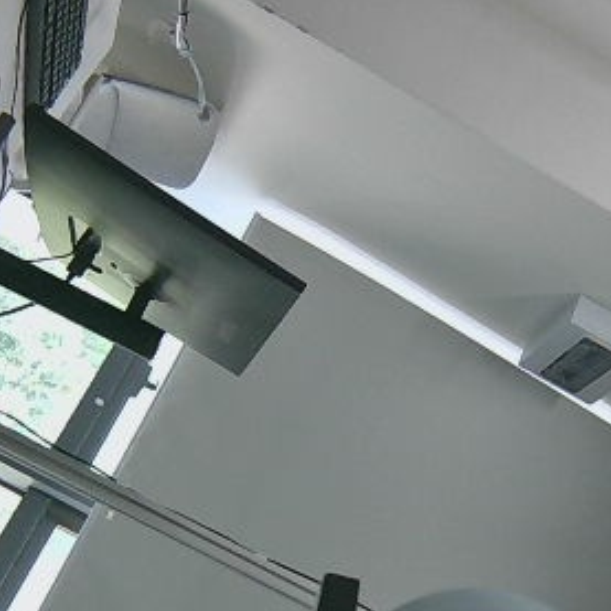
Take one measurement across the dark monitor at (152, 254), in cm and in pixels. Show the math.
True span ≈ 31.5 cm
Opposite edges: (28, 173), (270, 332)
Span in pixels = √((270 - 28)² + (332 - 173)²) = 290 px
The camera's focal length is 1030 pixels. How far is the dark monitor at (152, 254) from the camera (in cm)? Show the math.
Depth = focal length · true span / span in pixels = 1030 · 31.5 / 290 = 111.9 cm
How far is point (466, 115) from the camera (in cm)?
230.0
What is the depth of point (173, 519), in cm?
140.4
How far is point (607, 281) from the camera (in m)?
2.547
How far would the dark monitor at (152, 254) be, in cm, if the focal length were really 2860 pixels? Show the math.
Depth = focal length · true span / span in pixels = 2860 · 31.5 / 290 = 310.7 cm
